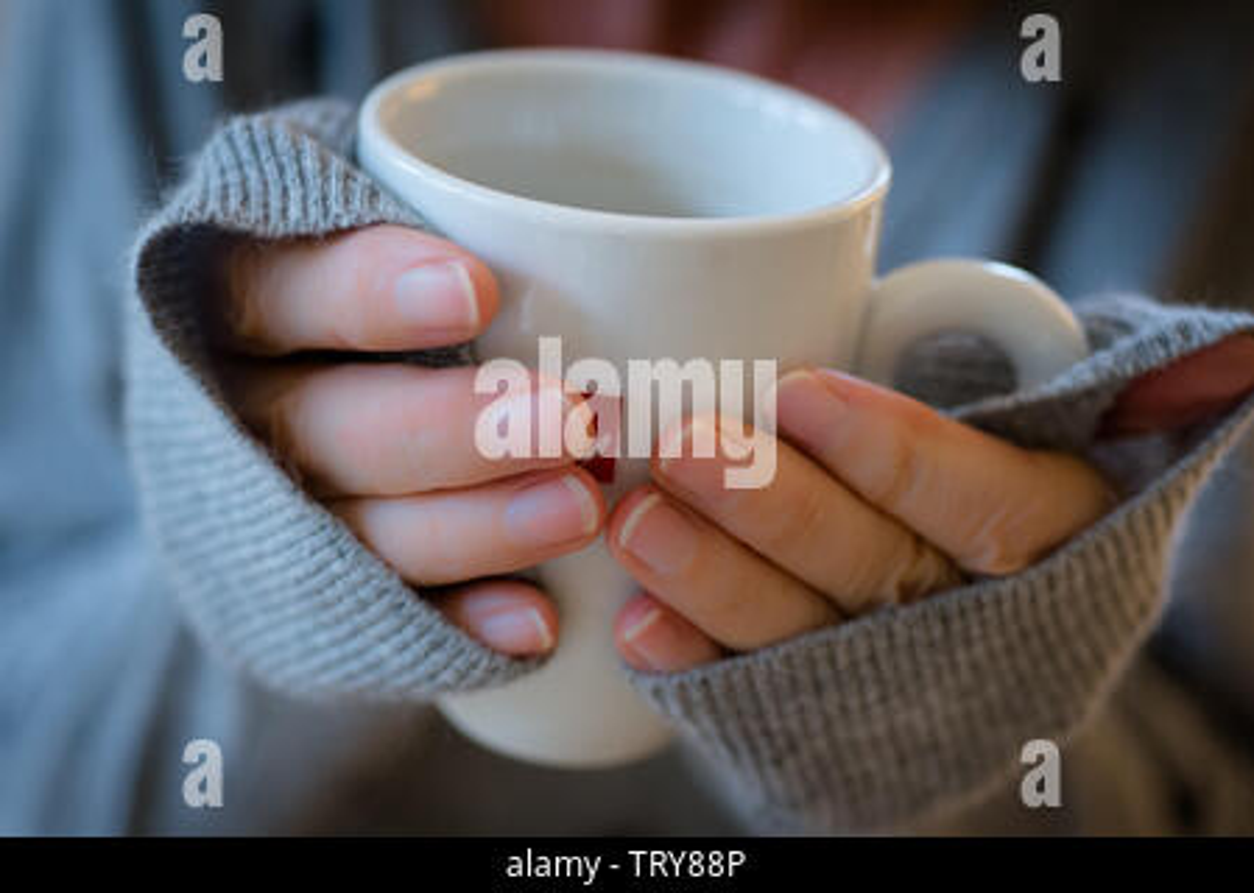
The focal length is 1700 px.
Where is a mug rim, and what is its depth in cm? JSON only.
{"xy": [599, 216], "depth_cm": 24.9}
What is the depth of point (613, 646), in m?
0.29
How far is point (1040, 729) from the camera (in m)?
0.31
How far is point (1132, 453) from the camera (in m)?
0.31
